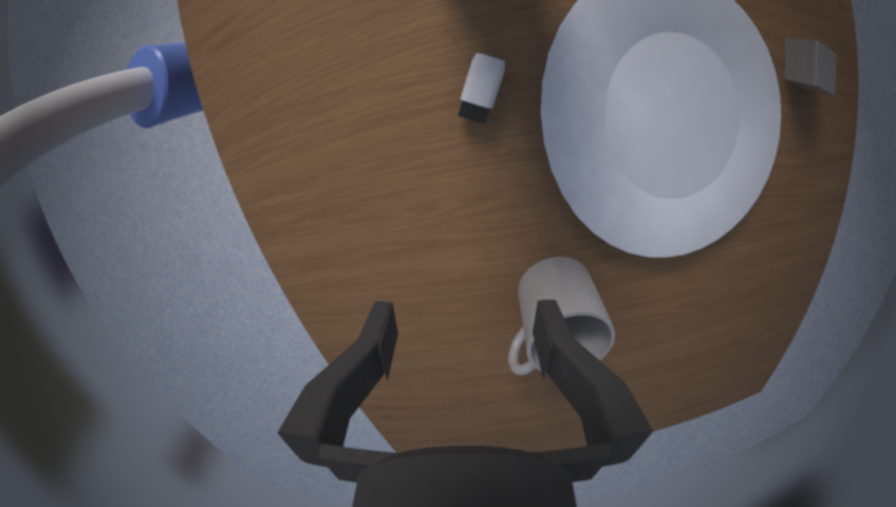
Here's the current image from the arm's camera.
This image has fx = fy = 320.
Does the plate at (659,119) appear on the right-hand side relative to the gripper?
Yes.

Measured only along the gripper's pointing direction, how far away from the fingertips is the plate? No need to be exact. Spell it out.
Four inches.

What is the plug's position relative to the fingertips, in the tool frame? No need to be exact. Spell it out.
Right: zero inches, then up: four inches, then forward: four inches.

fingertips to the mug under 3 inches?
No.

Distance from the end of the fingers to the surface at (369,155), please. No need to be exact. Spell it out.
Six inches.

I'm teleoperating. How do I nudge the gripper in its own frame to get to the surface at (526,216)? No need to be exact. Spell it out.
Right: two inches, then up: zero inches, then forward: five inches.

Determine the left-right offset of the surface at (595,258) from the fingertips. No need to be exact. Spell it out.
Right: five inches.

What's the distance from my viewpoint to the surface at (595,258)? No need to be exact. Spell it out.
Eleven inches.

